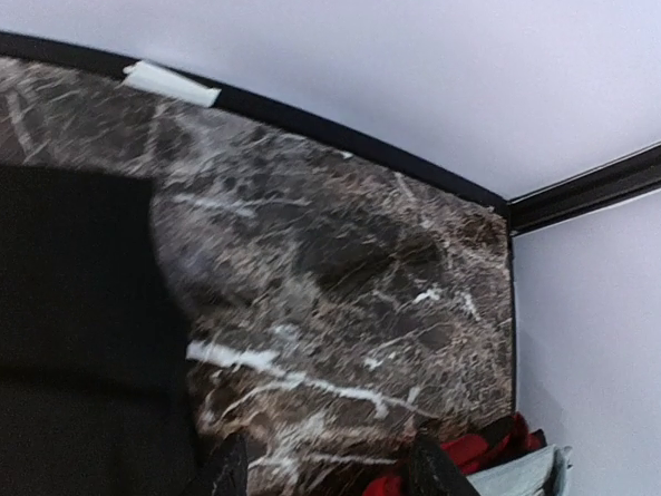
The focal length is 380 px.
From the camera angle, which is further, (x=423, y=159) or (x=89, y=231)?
(x=423, y=159)

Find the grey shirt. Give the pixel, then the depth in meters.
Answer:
[505,495], 0.179 meters

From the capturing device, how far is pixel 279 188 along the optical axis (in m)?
0.230

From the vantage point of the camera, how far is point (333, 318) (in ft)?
0.746

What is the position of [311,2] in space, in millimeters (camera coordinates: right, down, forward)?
(-10, -137, 184)

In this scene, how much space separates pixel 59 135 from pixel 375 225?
8.17 inches

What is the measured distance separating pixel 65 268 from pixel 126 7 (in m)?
0.155

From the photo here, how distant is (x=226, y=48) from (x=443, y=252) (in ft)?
0.710

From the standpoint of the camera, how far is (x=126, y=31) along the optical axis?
0.632 ft

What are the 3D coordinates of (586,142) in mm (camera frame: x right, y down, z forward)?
(228, -95, 279)

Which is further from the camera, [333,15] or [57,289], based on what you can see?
[333,15]

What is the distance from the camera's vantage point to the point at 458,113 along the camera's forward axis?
270mm

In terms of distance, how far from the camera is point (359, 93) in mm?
259

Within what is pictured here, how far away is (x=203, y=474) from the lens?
6.9 centimetres

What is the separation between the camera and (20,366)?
132mm

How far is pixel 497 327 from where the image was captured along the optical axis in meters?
0.308

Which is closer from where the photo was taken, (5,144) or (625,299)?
(5,144)

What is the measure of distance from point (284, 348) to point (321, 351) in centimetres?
2.4
